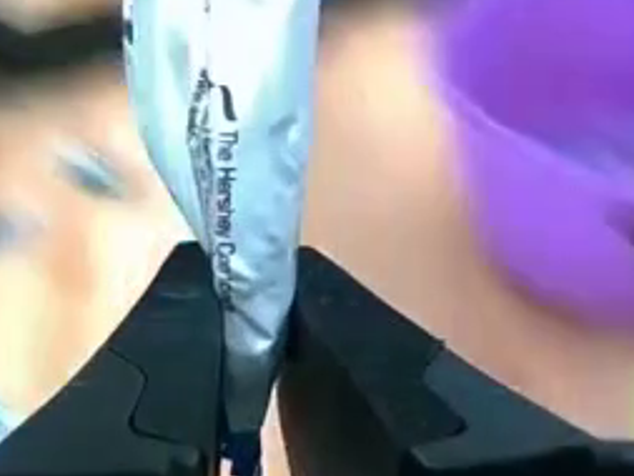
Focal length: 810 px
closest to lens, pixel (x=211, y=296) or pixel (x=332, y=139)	Pixel (x=211, y=296)
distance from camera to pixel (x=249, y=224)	8.7 cm
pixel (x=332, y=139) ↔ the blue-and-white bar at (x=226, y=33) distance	43.9 cm
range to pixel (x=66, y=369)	44.9 cm
